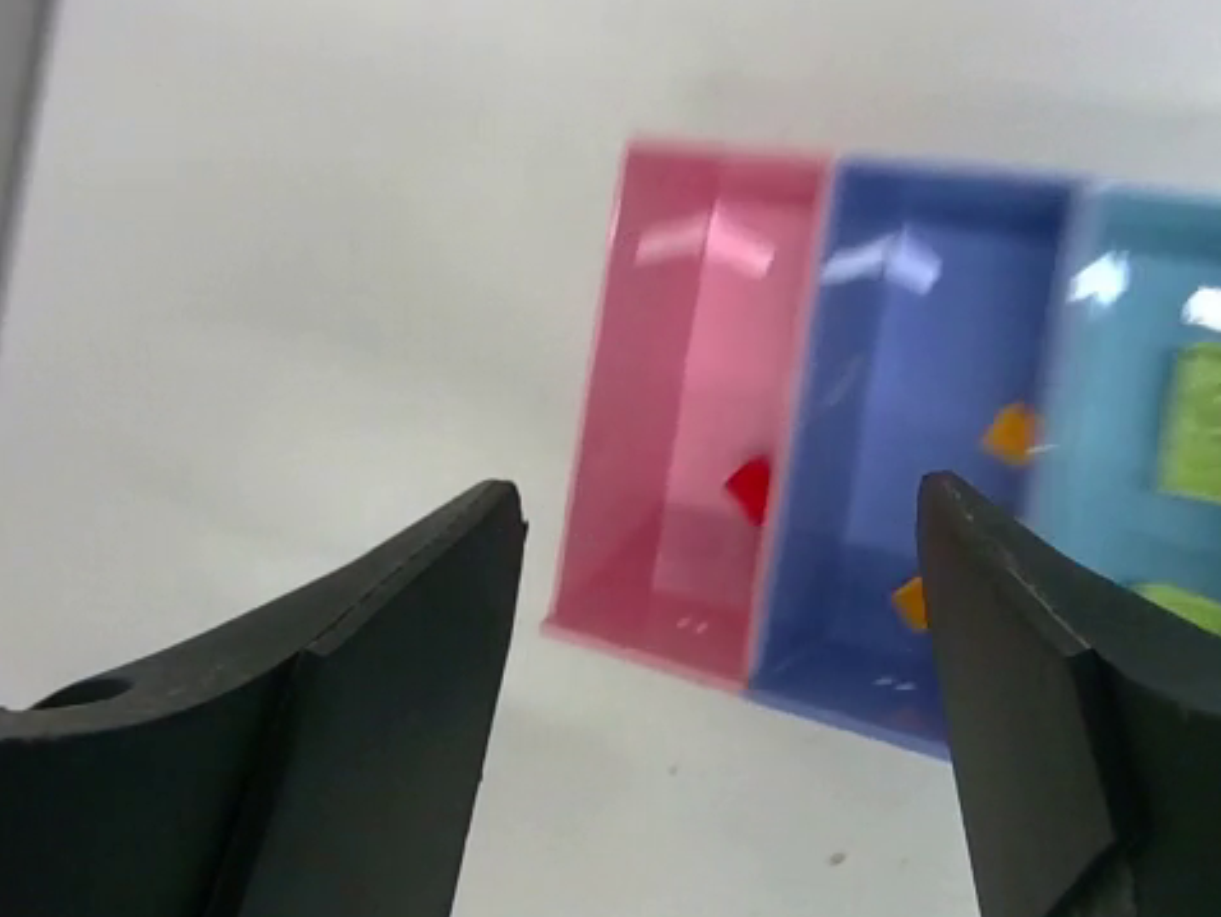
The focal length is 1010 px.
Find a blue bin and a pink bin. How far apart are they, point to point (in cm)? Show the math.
Blue bin: at (938, 274), depth ≈ 36.2 cm
Pink bin: at (688, 402), depth ≈ 39.7 cm
Difference in the image plane ≈ 10.3 cm
Depth difference = 39.7 − 36.2 = 3.5 cm
Straight-line distance = √(difference in the image plane² + depth difference²) = √(10.3² + 3.5²) = 10.9 cm
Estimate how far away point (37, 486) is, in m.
0.541
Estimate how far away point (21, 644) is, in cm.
53.9
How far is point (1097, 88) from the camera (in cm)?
34.8
